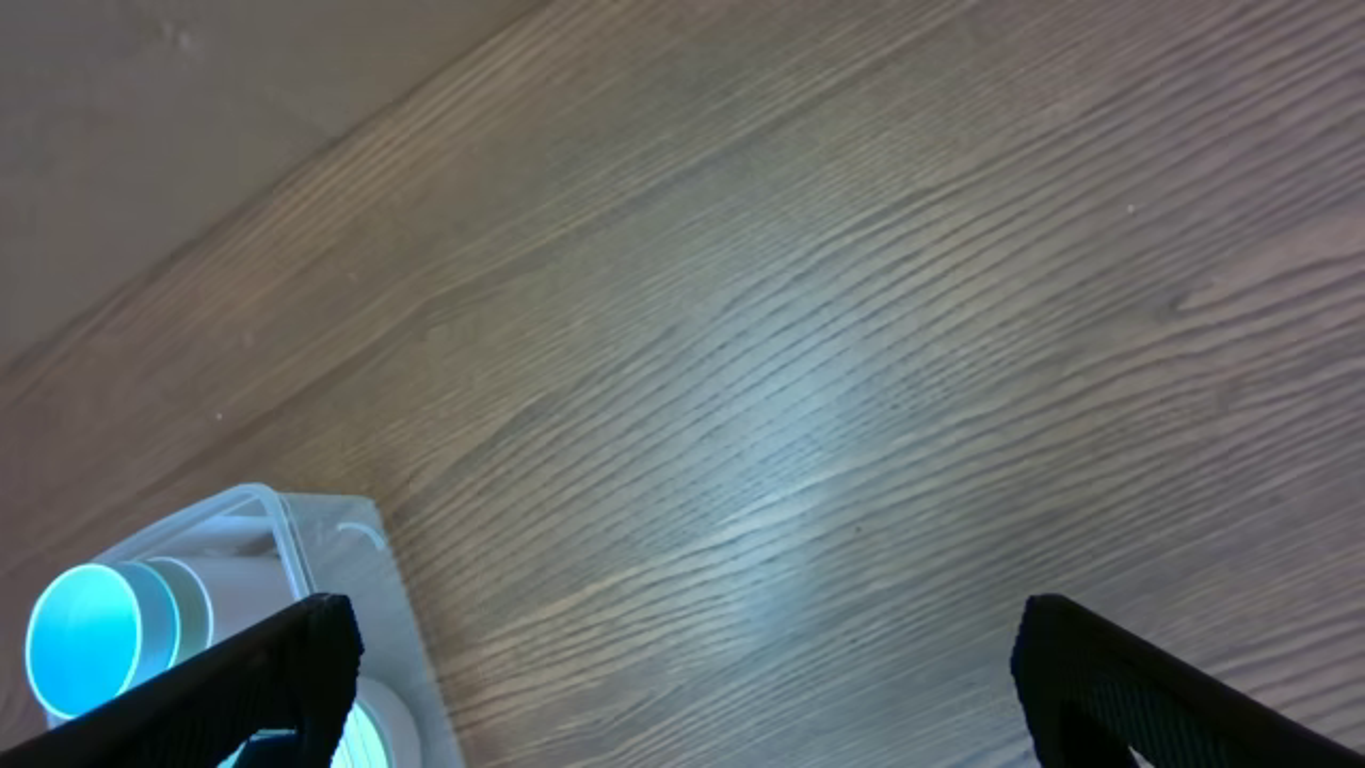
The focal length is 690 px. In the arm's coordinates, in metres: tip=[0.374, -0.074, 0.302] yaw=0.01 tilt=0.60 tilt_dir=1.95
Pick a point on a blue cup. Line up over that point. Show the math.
Blue cup: pixel (101, 641)
Going straight down, the gripper lands at: (809, 507)
Error right in the picture: about -0.363 m
Error up in the picture: about -0.071 m
Picture right, in the arm's axes = (cos(yaw), sin(yaw)) = (cos(0.01), sin(0.01)) = (1.000, 0.010)
Picture up, in the arm's axes = (-sin(yaw), cos(yaw)) = (-0.010, 1.000)
Move = error right * picture right + error up * picture up = -0.363 * (1.000, 0.010) + (-0.071) * (-0.010, 1.000) = (-0.362, -0.075) m
Target = tip + move = (0.374, -0.074) + (-0.362, -0.075) = (0.012, -0.149) m
Length of the move = sqrt((-0.362)^2 + (-0.075)^2) = 0.370 m
Lined up before moving (within 0.02 m)? 0.370 >= 0.02, so no
